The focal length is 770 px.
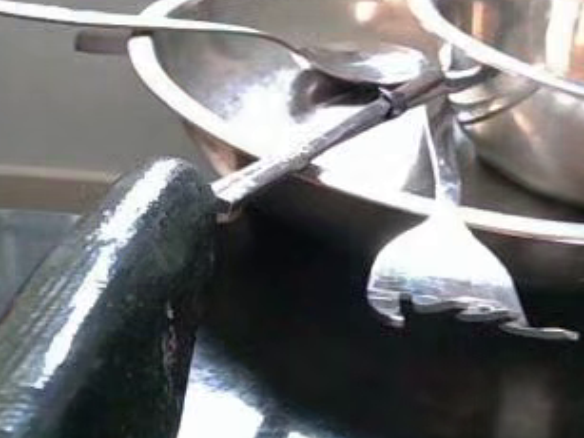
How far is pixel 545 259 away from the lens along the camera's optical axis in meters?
0.154

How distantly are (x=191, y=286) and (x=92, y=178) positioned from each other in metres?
0.585

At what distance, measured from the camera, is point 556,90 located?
18.2 centimetres

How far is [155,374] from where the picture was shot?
0.075 m

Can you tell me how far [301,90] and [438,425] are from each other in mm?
141

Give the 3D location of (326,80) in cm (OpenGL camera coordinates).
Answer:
(1.2, 4.8, -26.1)

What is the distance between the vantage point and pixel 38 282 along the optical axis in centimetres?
7.2

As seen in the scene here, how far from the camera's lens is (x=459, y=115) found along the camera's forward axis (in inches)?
8.43

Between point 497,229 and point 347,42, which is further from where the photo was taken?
point 347,42

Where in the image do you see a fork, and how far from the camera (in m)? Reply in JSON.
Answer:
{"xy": [449, 271], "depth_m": 0.142}

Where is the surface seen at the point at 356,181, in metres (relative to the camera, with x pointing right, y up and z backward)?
(0.013, 0.008, -0.151)

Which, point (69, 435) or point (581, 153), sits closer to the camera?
point (69, 435)

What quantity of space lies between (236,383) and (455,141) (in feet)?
0.333

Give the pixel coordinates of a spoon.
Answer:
(92, 16)

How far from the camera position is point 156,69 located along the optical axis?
192mm

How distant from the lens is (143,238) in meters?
0.080

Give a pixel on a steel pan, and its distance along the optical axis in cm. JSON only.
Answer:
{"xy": [314, 136], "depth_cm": 15.0}

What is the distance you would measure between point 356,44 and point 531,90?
4.00 inches

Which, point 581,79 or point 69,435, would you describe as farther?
point 581,79

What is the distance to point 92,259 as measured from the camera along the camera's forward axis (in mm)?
74
